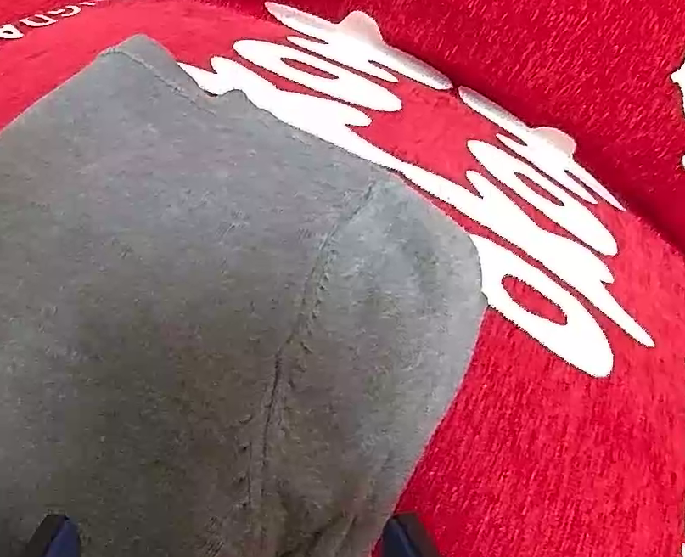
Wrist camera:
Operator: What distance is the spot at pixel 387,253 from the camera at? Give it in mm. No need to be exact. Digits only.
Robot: 210
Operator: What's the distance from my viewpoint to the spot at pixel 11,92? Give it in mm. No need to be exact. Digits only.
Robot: 283
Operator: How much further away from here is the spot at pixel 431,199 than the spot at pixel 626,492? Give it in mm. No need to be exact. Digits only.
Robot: 85
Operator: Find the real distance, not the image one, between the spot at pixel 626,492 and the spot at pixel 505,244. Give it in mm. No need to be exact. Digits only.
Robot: 158
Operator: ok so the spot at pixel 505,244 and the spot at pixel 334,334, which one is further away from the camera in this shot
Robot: spot at pixel 505,244
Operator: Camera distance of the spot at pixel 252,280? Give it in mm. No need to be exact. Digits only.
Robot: 181
